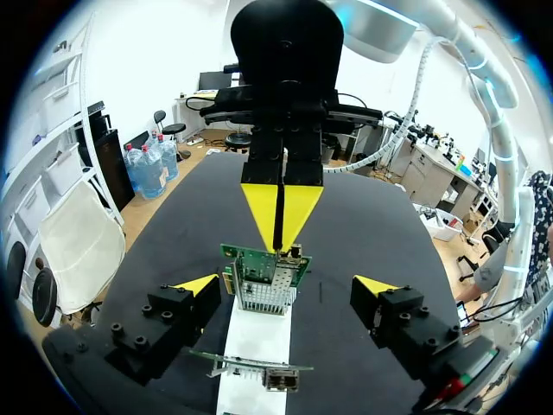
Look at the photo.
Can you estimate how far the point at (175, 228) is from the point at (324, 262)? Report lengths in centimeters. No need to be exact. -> 28
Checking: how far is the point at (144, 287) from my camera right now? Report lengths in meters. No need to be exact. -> 0.20
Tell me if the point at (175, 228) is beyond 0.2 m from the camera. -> yes
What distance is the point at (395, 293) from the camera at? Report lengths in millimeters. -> 73
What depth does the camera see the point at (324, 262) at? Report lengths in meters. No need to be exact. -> 0.30
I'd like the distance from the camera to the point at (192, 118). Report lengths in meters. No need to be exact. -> 2.43
